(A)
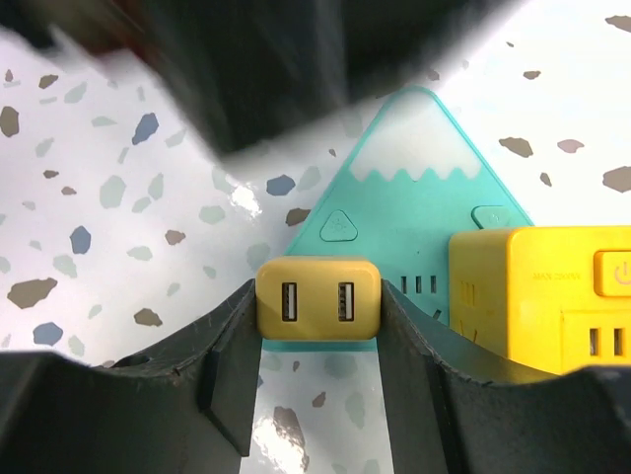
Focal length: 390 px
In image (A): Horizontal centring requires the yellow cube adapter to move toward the left.
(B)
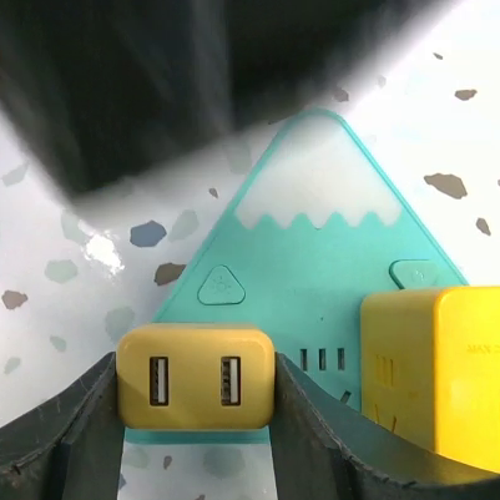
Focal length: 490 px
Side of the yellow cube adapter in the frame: right.
